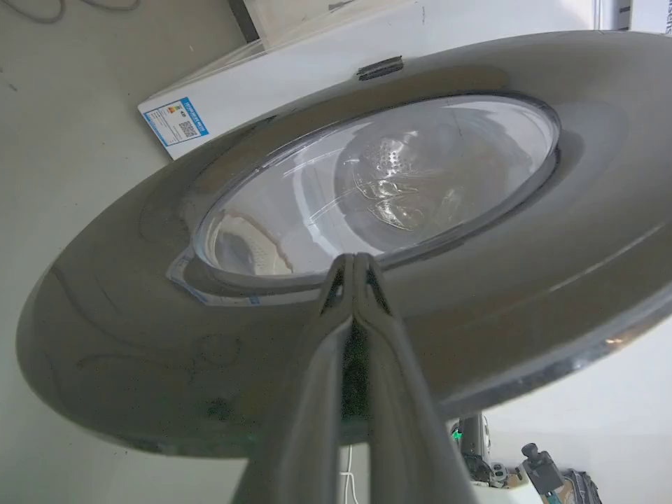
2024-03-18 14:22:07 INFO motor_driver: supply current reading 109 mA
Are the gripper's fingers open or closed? The gripper's fingers are closed, with their tips together.
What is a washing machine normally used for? It is used for washing clothes and other laundry.
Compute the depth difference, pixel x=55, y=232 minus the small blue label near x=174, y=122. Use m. -0.132
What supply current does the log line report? 109 mA
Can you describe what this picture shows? A wrist or gripper camera looks past two closed gripper fingers at the round door of a front-loading washing machine, with a pale floor on one side and some equipment in the background.
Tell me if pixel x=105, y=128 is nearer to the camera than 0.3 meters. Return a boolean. False
